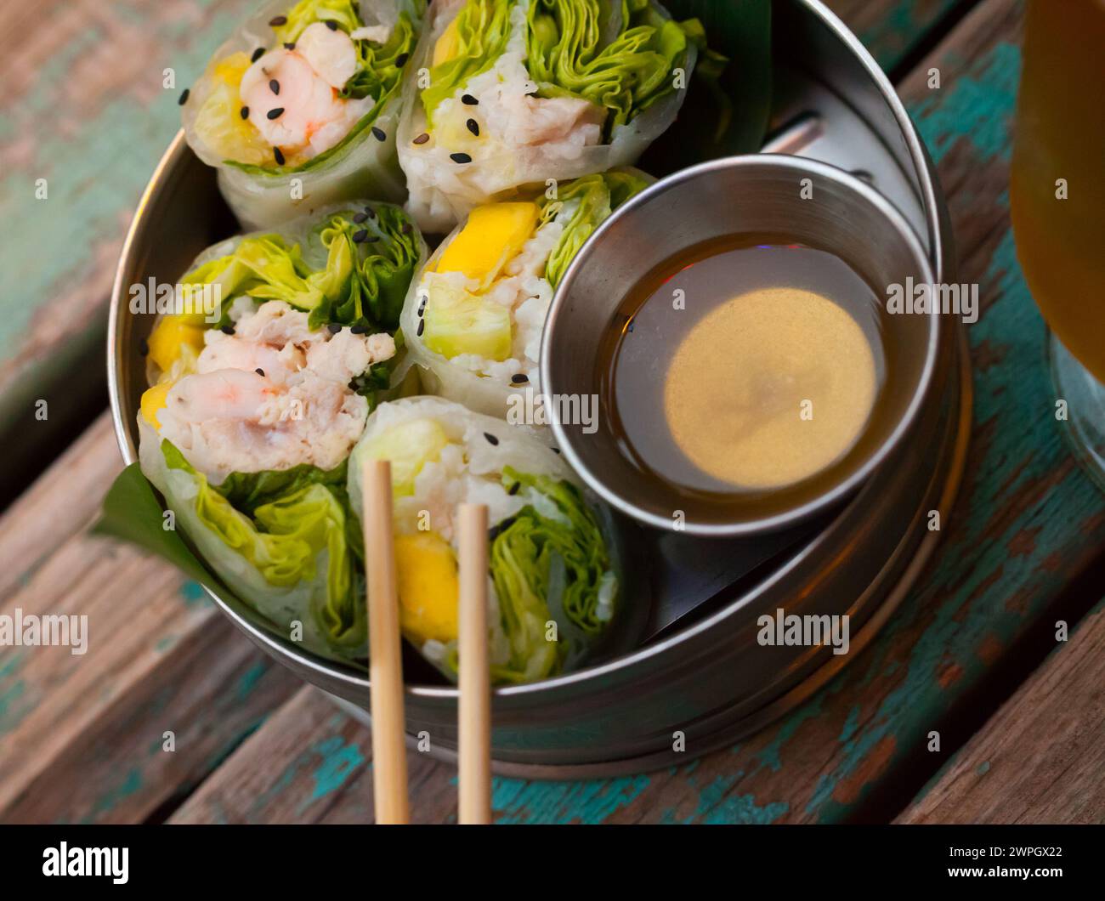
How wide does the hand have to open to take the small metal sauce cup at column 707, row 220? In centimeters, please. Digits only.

6.5

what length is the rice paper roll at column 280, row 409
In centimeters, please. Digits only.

6.3

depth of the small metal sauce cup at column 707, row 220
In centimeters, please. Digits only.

27.9

